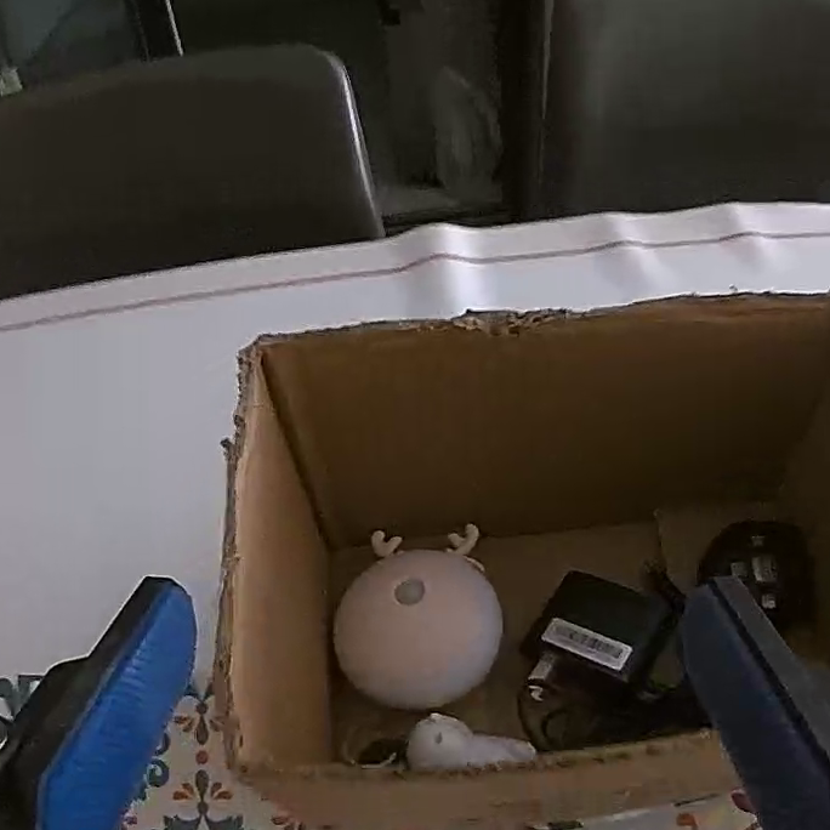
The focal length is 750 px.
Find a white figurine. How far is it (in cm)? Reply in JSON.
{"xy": [418, 630], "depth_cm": 28.7}
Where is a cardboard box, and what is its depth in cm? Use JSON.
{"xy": [606, 438], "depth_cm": 29.9}
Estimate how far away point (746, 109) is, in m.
0.642
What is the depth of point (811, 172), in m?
0.665
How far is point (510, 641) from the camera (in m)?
0.318
